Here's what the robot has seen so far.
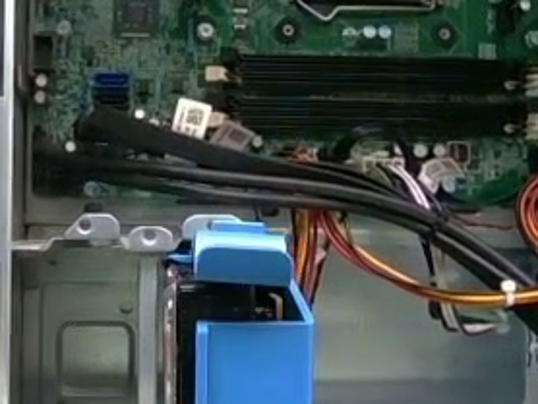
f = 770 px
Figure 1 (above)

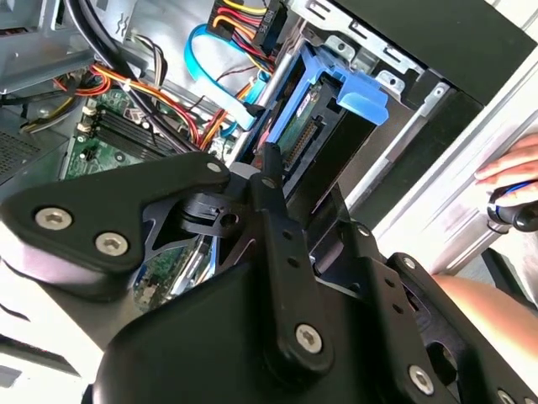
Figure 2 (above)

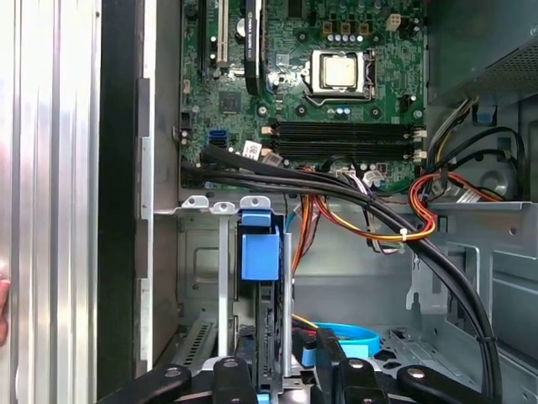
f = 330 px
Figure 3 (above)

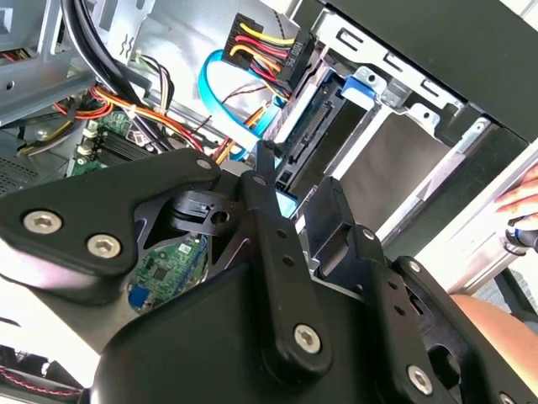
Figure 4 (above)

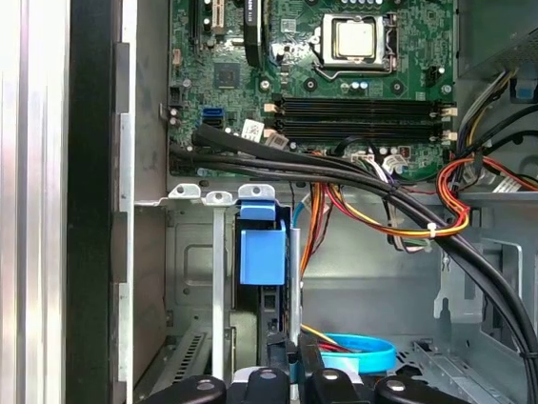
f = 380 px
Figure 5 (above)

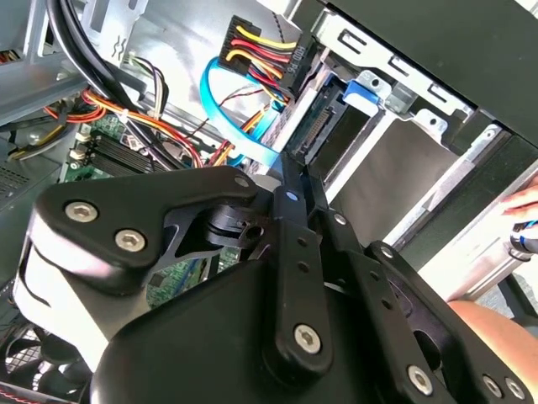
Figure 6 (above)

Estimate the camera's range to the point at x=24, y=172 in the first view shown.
34.5 cm.
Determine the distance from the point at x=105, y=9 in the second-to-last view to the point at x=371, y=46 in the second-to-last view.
22.6 cm.
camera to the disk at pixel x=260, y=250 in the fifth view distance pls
18.0 cm.
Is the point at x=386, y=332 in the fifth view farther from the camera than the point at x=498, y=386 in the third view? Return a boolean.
True
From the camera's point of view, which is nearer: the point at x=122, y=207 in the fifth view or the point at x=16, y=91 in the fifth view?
The point at x=122, y=207 in the fifth view.
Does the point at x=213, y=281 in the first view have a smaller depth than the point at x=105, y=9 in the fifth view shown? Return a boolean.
True
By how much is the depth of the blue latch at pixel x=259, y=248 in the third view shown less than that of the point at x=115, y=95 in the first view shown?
15.7 cm.
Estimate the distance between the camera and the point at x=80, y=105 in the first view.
35.1 cm.
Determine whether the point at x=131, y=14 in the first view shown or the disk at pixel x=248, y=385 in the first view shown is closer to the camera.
The disk at pixel x=248, y=385 in the first view shown.
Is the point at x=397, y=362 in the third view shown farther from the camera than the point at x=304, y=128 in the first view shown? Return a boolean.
False
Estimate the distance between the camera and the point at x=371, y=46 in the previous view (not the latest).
31.6 cm.
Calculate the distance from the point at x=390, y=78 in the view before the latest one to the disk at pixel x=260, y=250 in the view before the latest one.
22.1 cm.
